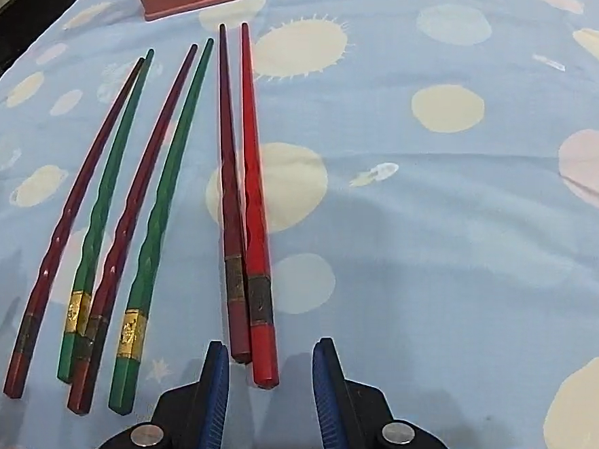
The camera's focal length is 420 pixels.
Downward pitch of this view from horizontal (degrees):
53
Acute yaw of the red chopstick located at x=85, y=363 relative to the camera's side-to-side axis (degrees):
75
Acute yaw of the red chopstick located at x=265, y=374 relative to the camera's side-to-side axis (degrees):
86
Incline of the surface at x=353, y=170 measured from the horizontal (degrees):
0
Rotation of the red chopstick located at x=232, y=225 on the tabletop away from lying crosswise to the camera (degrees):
84
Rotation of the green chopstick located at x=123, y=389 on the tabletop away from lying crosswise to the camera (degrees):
83
